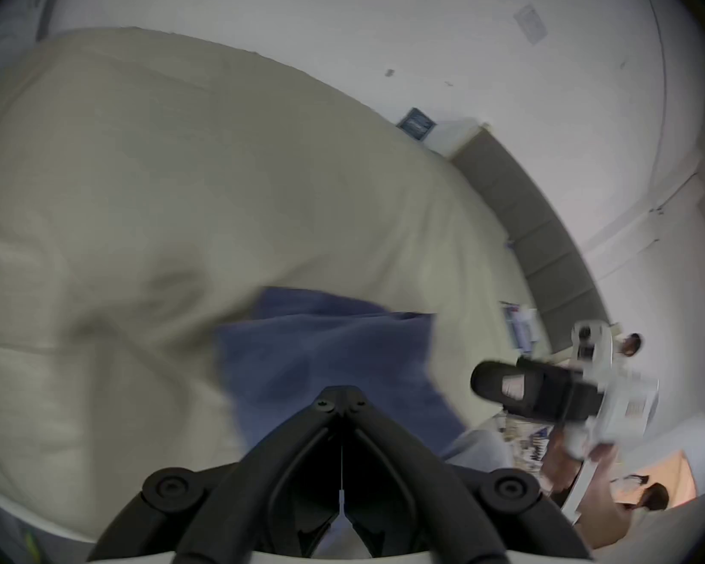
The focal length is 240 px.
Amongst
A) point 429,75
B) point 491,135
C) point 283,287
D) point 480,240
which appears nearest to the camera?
point 283,287

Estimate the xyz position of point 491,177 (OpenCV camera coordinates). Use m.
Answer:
(0.711, -0.530, 1.042)

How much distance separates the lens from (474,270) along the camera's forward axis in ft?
1.54

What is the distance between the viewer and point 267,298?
204 mm

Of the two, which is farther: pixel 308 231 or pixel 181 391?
pixel 308 231

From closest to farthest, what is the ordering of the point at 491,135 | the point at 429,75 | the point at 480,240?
the point at 480,240
the point at 429,75
the point at 491,135

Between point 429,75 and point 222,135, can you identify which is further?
point 429,75

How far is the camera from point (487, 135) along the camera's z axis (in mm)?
1059

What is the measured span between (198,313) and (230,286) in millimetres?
38

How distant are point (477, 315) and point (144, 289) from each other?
0.46 m

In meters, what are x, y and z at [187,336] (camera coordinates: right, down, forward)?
(-0.123, 0.041, 0.152)

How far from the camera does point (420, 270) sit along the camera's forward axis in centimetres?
35.1

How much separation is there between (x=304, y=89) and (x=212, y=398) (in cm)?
73.7

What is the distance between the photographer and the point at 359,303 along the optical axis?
0.25 metres

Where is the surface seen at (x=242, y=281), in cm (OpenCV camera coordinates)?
(-9.6, -0.1, 20.0)

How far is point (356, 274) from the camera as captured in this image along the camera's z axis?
277 millimetres

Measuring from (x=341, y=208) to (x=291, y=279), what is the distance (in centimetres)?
14.3

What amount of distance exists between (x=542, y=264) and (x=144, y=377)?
1178 millimetres

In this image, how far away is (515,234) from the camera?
929mm

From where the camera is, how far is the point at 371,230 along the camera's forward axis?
33.4cm

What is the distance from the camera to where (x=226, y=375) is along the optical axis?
0.16m

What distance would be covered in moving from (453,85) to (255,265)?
4.161ft

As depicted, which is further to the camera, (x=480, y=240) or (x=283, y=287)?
(x=480, y=240)
